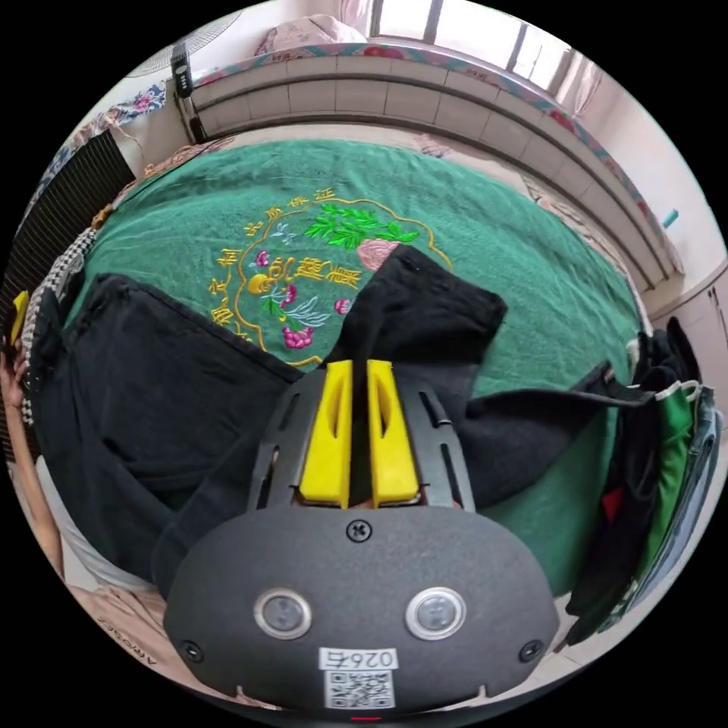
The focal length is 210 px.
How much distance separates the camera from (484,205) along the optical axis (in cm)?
34.7

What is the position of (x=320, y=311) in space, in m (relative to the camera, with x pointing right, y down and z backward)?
(-0.059, -0.079, -0.271)

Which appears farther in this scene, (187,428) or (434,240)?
(434,240)

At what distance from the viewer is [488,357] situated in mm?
264

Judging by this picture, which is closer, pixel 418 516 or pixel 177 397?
pixel 418 516

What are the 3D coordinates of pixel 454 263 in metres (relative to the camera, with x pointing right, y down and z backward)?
(0.144, -0.173, -0.300)

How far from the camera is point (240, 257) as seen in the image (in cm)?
28.6

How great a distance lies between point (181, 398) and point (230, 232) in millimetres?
302

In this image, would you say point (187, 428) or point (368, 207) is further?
point (368, 207)

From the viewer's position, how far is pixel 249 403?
0.743 ft

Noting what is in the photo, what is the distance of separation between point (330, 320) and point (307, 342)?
41mm

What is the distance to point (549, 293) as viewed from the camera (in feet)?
1.020

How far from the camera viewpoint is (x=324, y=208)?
317 mm

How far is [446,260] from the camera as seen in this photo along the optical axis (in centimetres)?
30.1

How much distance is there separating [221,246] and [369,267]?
269mm

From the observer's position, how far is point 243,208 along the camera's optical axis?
1.039 feet

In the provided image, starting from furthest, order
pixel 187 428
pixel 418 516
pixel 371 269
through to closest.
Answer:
1. pixel 371 269
2. pixel 187 428
3. pixel 418 516

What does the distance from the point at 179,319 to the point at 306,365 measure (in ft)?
0.711

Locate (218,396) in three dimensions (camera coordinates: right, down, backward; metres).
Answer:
(-0.180, 0.032, -0.224)

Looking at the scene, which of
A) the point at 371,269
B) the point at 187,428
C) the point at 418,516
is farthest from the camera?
the point at 371,269

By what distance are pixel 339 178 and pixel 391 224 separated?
0.180 m

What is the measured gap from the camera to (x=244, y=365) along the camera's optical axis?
0.237 metres

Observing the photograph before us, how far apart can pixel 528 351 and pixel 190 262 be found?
586 mm
